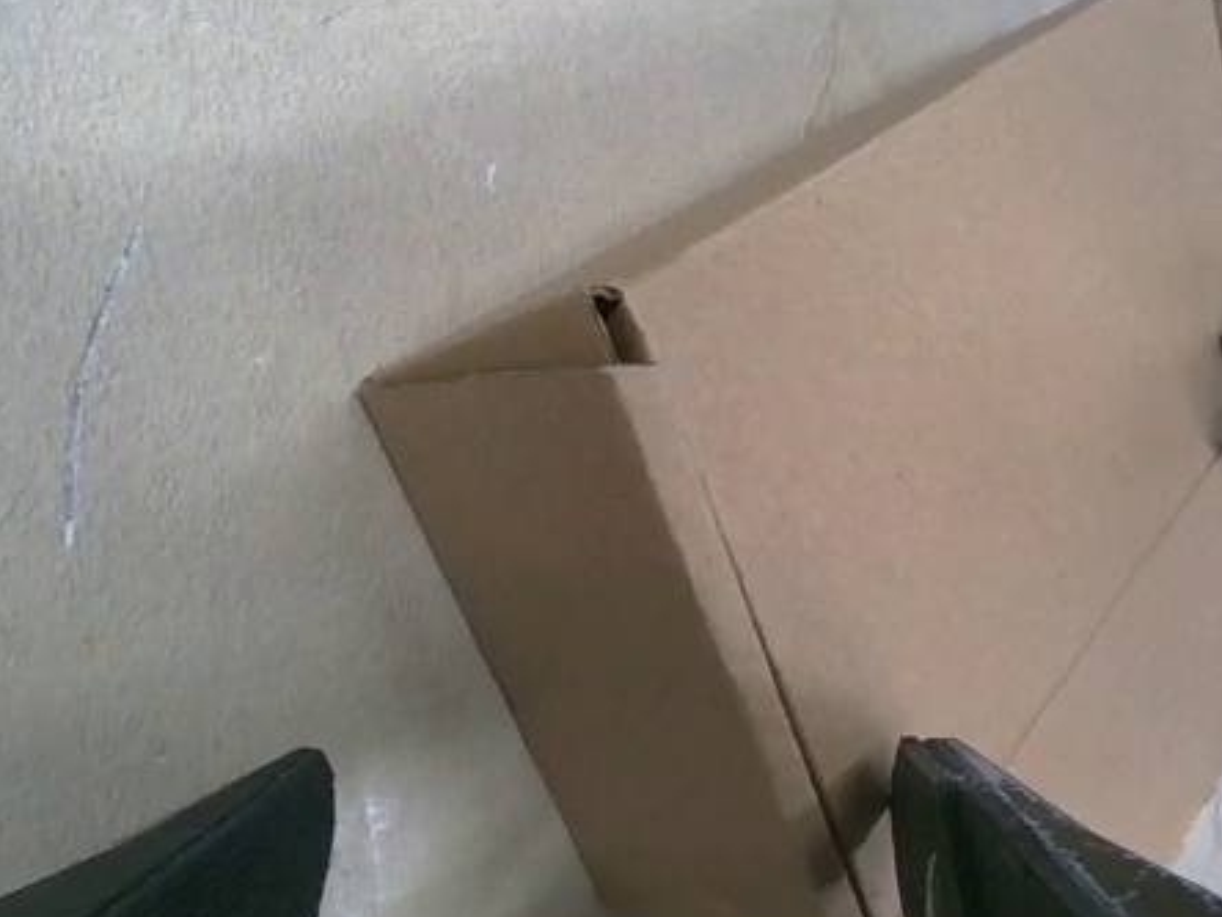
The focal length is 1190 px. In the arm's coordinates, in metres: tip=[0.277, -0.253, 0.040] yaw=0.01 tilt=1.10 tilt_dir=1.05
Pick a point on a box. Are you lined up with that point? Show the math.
Box: pixel (821, 486)
Spot straight below the gripper: (625, 760)
Gap right in the image ≈ 0.011 m
Gap up in the image ≈ 0.035 m
Image right, in the arm's axes = (cos(yaw), sin(yaw)) = (cos(0.01), sin(0.01)) = (1.000, 0.010)
Image up, in the arm's axes = (-sin(yaw), cos(yaw)) = (-0.010, 1.000)
Move = gap right × image right + gap up × image up = 0.011 × (1.000, 0.010) + 0.035 × (-0.010, 1.000) = (0.011, 0.035) m
New position = tip + move = (0.277, -0.253) + (0.011, 0.035) = (0.288, -0.218) m
Length of the move = √(0.011² + 0.035²) = 0.037 m
Lined up (within 0.02 m)? 0.037 ≥ 0.02, so no
